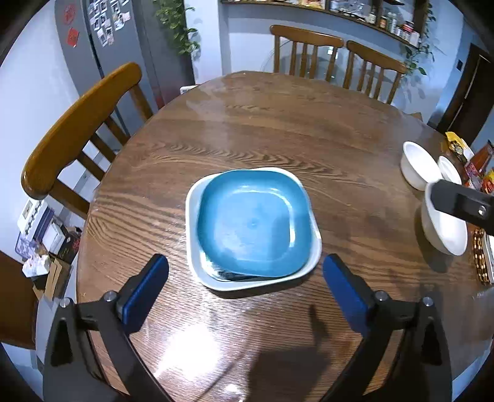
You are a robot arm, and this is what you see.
1. Does the blue plate located at (x=253, y=223) fit in 10 cm of space side to side?
(A) Yes (B) No
B
2. Can you tell me whether the white plate located at (x=313, y=263) or the blue plate located at (x=253, y=223) is closer to the camera?
(A) the blue plate (B) the white plate
B
3. How far is the round wooden counter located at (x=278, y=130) to the white plate located at (x=313, y=263)?
(A) 71.6 cm (B) 25.4 cm (C) 120.3 cm (D) 42.6 cm
B
